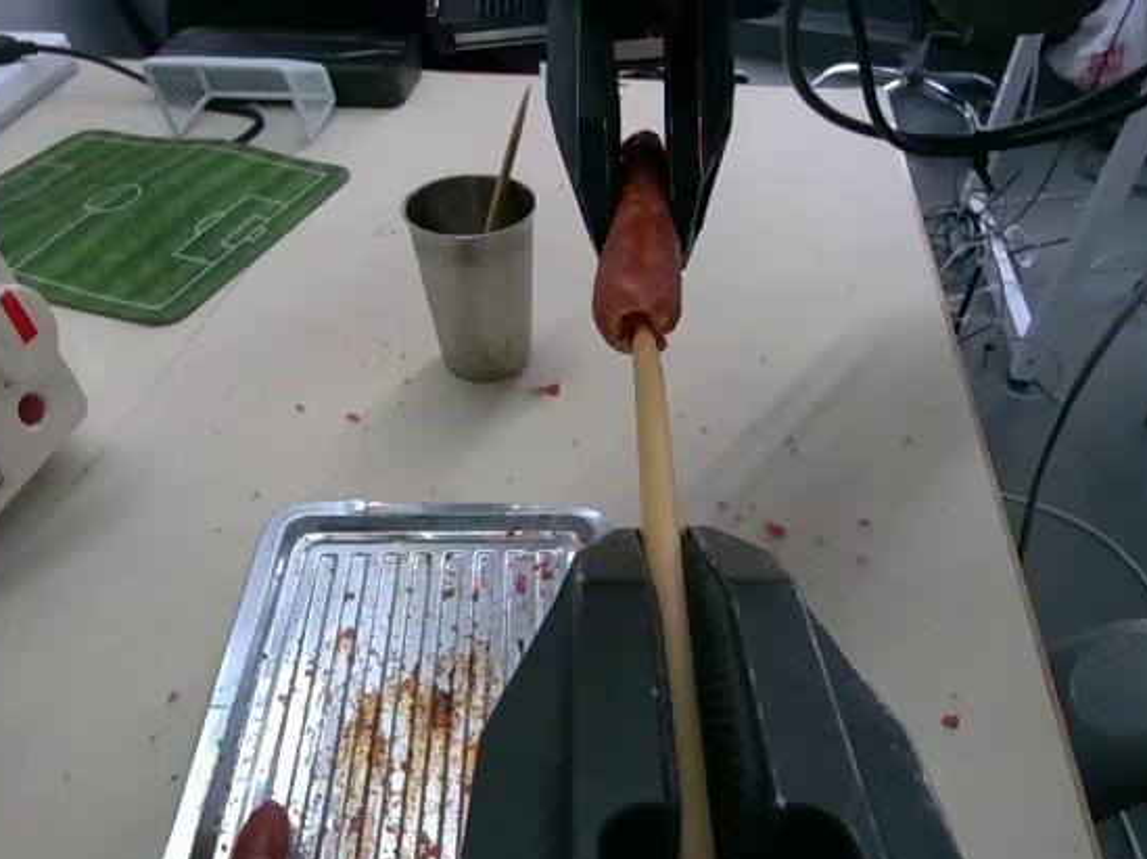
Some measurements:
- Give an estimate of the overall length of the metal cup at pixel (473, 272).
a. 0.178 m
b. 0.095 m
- b
